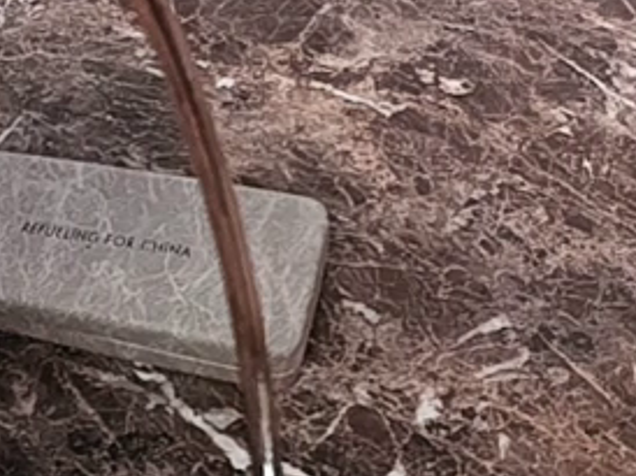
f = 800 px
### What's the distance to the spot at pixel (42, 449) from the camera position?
273 millimeters

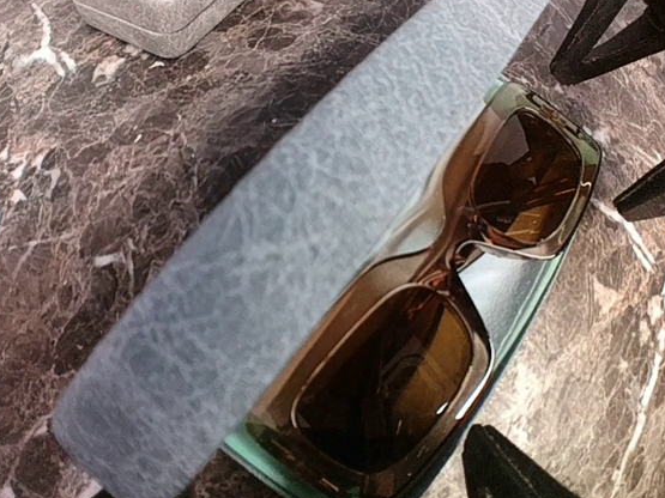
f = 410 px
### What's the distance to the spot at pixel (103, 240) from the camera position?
122 millimeters

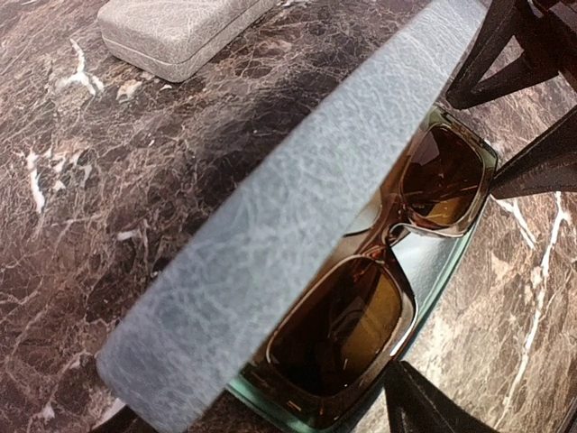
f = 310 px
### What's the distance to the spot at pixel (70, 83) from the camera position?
144 millimeters

